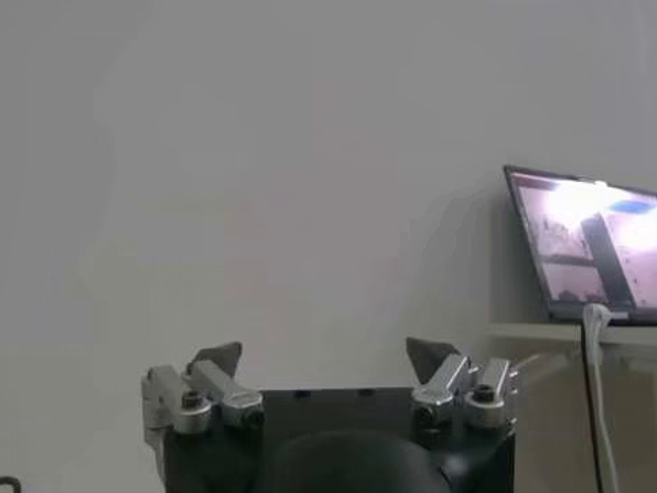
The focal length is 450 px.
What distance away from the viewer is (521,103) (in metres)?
0.705

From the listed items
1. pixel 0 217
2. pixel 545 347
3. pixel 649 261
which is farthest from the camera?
pixel 649 261

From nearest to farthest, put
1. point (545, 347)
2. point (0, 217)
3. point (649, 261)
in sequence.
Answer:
point (0, 217) → point (545, 347) → point (649, 261)

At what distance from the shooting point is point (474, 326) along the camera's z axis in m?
0.619

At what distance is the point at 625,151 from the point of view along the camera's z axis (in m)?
0.766

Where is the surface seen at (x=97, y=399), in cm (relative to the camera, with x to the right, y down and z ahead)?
(-25.0, 16.5, 46.9)

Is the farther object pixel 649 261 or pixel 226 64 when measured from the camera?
pixel 649 261

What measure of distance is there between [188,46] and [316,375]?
1.412 feet

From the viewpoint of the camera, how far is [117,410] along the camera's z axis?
1.554ft

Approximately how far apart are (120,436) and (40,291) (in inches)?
7.02

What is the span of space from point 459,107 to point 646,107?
1.272ft

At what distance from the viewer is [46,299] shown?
0.464m

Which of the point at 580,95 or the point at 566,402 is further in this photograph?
the point at 580,95

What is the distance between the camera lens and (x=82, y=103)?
1.619 feet

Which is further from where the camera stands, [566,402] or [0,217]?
[566,402]

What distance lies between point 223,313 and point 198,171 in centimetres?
17.0

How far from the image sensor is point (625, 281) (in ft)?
2.115

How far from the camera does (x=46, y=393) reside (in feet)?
1.491

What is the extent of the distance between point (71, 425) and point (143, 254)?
19.5 centimetres

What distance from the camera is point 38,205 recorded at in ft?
1.541

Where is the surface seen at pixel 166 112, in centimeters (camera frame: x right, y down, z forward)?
(-19.2, -15.9, 52.4)

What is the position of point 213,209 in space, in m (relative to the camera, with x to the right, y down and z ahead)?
(-0.137, -0.043, 0.530)

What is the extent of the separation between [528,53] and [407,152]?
11.38 inches
